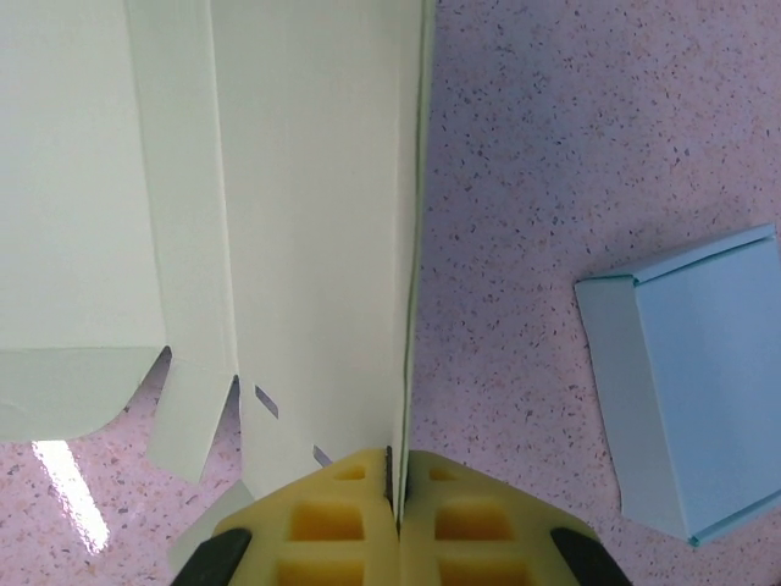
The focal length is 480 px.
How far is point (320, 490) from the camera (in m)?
0.073
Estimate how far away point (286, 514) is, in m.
0.067
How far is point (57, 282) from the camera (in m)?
0.192
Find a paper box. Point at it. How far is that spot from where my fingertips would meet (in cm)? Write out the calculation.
Where the fingertips would meet: at (399, 475), depth ≈ 9.3 cm
Paper box: at (681, 324), depth ≈ 24.8 cm
Ahead = object depth - fingertip depth = 24.8 - 9.3 = 15.5 cm
Right of the fingertips ≈ 15.0 cm
Down from the fingertips ≈ -2.1 cm
Total distance = sqrt(ahead^2 + right^2 + down^2) = sqrt(15.5^2 + 15.0^2 + (-2.1)^2) = 21.7 cm
